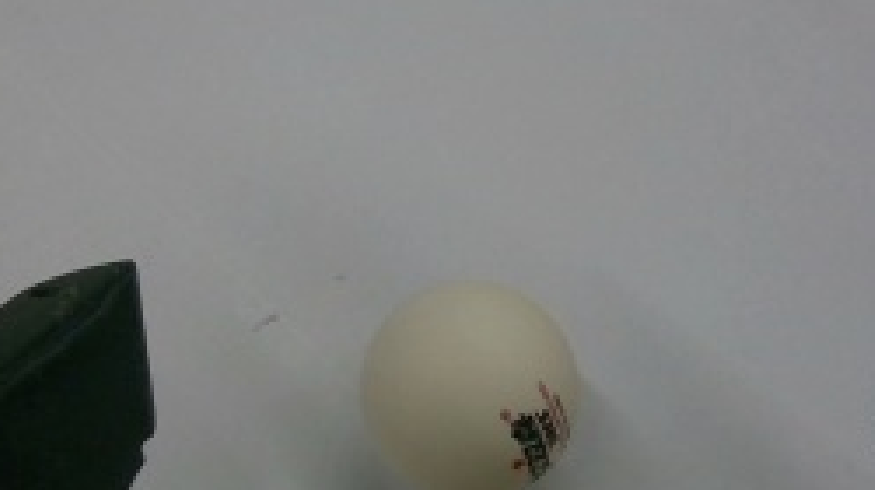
open gripper how much for the small white ball? Measure in millimeters. Leave out the unit.
36
How far is the small white ball from me, looking through this camera? Measure in millimeters. Leave out the unit.
121
